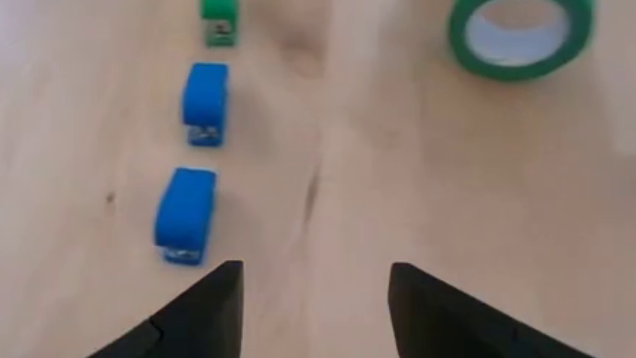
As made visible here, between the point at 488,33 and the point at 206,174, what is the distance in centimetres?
15.4

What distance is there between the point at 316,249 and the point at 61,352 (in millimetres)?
108

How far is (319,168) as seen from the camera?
21.5 centimetres

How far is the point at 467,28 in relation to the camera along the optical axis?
23.0cm

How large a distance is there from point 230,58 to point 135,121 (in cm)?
5.9

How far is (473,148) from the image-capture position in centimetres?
22.9

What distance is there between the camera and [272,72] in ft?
0.784

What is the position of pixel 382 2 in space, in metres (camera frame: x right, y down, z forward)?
(0.035, -0.099, 0.270)

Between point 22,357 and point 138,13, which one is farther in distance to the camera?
point 138,13

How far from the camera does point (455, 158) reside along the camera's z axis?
22.5 centimetres

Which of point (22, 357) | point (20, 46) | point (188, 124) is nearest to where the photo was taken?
point (22, 357)

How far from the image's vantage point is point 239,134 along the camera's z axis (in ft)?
0.721

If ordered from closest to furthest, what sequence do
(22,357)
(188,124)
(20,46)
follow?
1. (22,357)
2. (188,124)
3. (20,46)

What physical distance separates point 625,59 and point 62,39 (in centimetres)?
29.9

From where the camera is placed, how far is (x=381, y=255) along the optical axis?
0.198 metres

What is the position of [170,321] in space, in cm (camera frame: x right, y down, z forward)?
(-2.3, 2.3, 7.1)

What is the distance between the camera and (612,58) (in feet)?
0.873

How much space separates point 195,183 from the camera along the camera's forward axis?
186 mm

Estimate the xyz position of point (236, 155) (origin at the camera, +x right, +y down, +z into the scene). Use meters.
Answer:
(-0.038, -0.010, 0.214)

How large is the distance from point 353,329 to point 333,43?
5.84 inches

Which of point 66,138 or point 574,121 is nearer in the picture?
point 66,138

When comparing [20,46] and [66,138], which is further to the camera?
[20,46]

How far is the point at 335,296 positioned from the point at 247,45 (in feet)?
0.456
